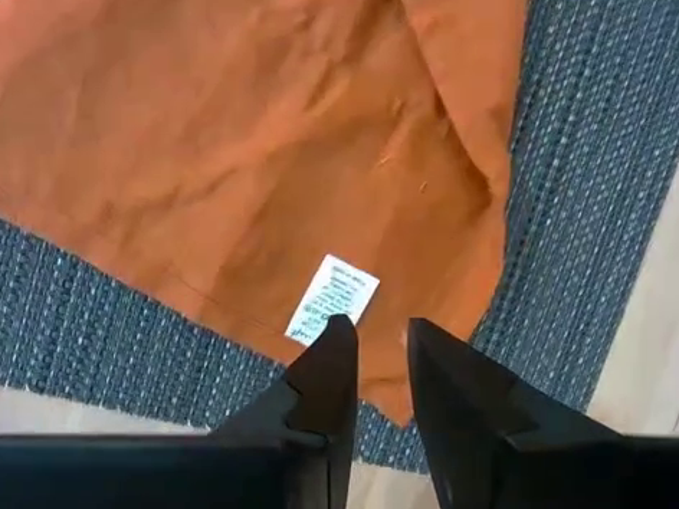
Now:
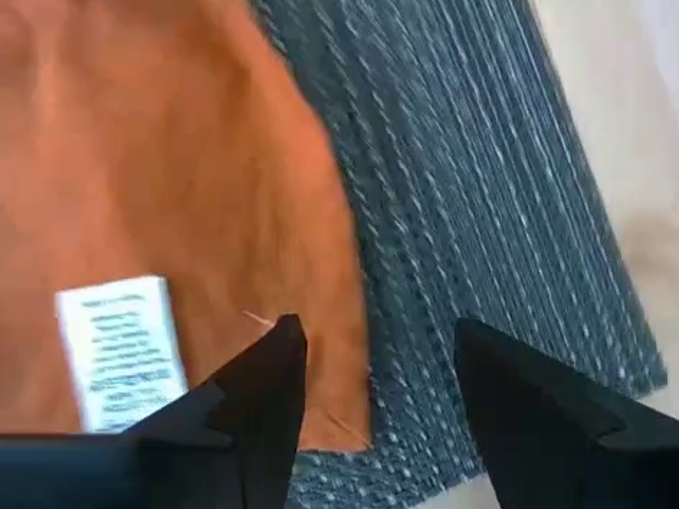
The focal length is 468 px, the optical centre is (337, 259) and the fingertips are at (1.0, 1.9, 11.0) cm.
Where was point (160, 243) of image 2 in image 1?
[389, 268]
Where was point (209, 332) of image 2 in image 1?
[376, 321]
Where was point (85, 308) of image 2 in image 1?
[333, 269]
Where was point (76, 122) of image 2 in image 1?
[395, 178]
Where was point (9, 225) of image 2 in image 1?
[331, 206]
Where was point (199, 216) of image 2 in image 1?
[416, 268]
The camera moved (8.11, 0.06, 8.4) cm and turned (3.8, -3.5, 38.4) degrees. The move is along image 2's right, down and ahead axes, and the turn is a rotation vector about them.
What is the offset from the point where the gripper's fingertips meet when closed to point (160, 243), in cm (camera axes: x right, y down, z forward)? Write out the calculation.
In image 1: (389, 268)
Lens distortion: small
With the camera's turn undone = (389, 268) rotated by (-3.8, 3.5, -38.4) degrees = (420, 253)
Disparity in x = 420 − 160 = 260 px
Pixels from centre = 420 − 337 = 83 px
Depth = (focal length × move right − pixels from centre × move ahead) / disparity = (468 × 8.11 − 83 × 8.4) / 260 = (3795.48 − 697.2) / 260 = 3098.28 / 260 = 11.9 cm
Right of the camera = (x − centre x) × depth / focal length = (160 − 337) × 11.9 / 468 = -4.5 cm
Down from the camera = (y − centre y) × depth / focal length = (243 − 259) × 11.9 / 468 = -0.4 cm
Offset = (right, down, depth) − fingertips = (-4.5, -0.4, 11.9) − (1.0, 1.9, 11.0) = (-5.5, -2.3, 0.9) cm
If I closed now, would that point be between the fingertips? no
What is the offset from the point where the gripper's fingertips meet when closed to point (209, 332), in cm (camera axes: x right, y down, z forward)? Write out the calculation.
In image 1: (376, 321)
Lens distortion: small
With the camera's turn undone = (376, 321) rotated by (-3.8, 3.5, -38.4) degrees = (444, 303)
Disparity in x = 444 − 209 = 235 px
Pixels from centre = 444 − 337 = 107 px
Depth = (focal length × move right − pixels from centre × move ahead) / disparity = (468 × 8.11 − 107 × 8.4) / 235 = (3795.48 − 898.8) / 235 = 2896.68 / 235 = 12.3 cm
Right of the camera = (x − centre x) × depth / focal length = (209 − 337) × 12.3 / 468 = -3.4 cm
Down from the camera = (y − centre y) × depth / focal length = (332 − 259) × 12.3 / 468 = 1.9 cm
Offset = (right, down, depth) − fingertips = (-3.4, 1.9, 12.3) − (1.0, 1.9, 11.0) = (-4.4, 0.0, 1.3) cm
If I closed now, would that point be between the fingertips? maybe
